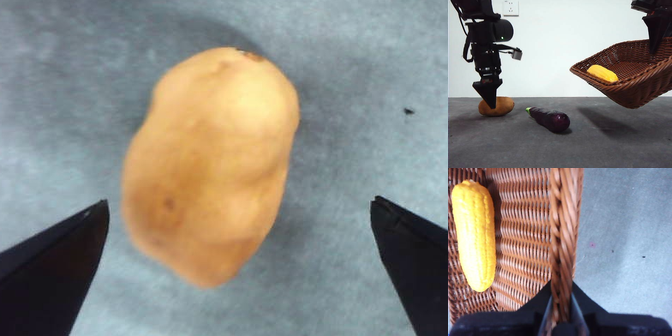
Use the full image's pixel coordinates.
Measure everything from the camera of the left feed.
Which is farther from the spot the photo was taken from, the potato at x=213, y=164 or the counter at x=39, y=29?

counter

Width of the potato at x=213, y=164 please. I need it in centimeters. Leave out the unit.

6.2

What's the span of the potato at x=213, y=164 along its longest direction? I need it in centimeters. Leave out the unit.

8.7

